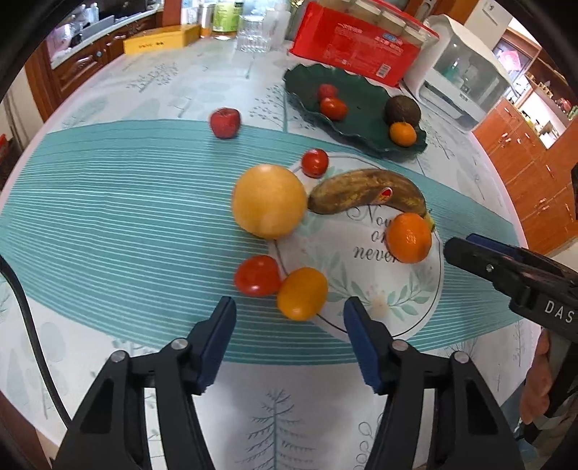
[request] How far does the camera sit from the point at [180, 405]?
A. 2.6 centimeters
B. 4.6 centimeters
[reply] B.
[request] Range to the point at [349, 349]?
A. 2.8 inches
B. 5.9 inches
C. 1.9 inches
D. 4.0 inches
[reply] B.
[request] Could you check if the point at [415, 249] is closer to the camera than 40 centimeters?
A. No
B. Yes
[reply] B.
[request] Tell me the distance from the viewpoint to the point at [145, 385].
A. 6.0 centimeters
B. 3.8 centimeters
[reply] A.
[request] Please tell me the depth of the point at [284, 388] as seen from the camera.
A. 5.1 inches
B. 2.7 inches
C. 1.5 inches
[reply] A.
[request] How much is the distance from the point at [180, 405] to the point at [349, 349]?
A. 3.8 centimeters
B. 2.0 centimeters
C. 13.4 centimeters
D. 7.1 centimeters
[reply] C.
